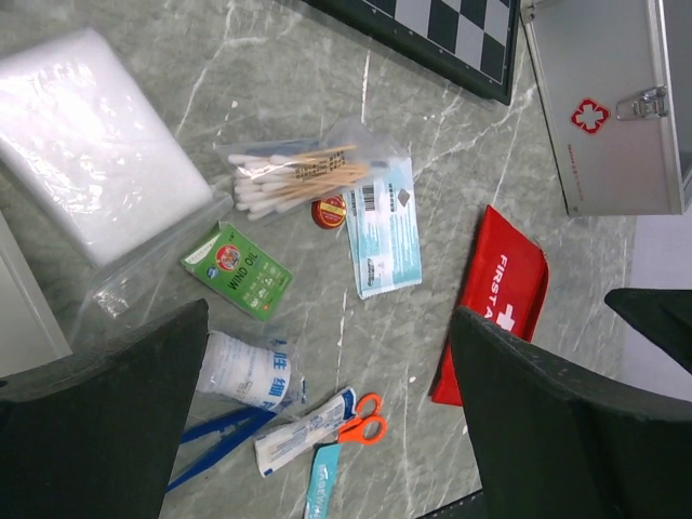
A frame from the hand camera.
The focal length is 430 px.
Operator: The green box located at column 227, row 262 width? Round it.
Robot: ~3 cm
Operator: Depth to the green box located at column 227, row 262, please. Round it.
Robot: ~24 cm
Operator: How far back from the lens is the red pouch located at column 505, row 287? Round it.
Robot: ~42 cm
Operator: How long is the green box located at column 227, row 262 in actual size? Round it.
Robot: ~6 cm
